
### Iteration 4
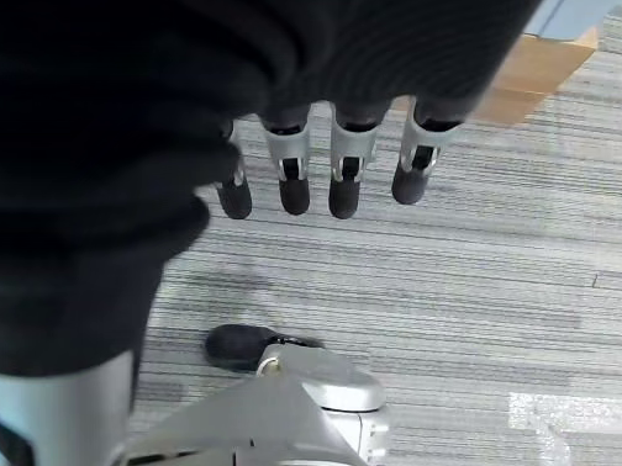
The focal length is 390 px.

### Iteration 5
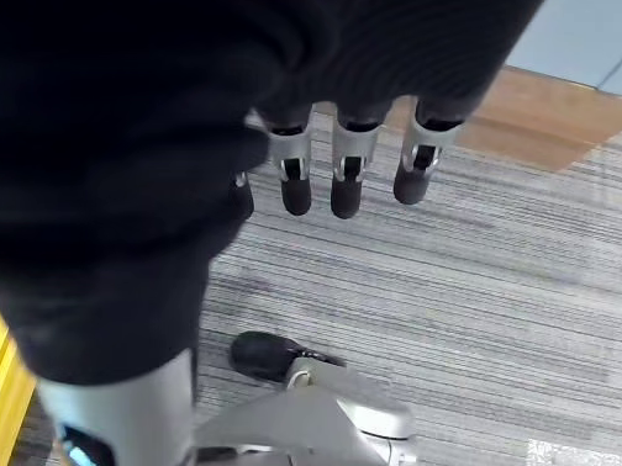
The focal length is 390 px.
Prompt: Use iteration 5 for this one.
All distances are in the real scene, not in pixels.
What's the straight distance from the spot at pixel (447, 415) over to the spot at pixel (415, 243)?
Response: 27.8 centimetres.

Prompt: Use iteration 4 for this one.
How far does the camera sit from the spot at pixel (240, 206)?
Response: 19.6 centimetres.

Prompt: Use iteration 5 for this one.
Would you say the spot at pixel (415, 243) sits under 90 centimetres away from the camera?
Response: Yes.

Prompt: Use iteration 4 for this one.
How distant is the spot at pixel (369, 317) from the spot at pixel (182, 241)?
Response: 58.9 centimetres.

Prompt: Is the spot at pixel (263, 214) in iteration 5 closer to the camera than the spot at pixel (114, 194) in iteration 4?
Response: No.

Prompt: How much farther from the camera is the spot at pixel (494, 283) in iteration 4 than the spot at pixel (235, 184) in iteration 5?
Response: 60.9 centimetres.

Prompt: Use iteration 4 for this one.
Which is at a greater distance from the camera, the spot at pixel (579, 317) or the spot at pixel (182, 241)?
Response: The spot at pixel (579, 317).

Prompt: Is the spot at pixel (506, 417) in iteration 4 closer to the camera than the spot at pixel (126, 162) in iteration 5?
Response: No.

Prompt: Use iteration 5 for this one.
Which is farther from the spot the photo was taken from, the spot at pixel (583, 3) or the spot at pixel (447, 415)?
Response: The spot at pixel (447, 415).

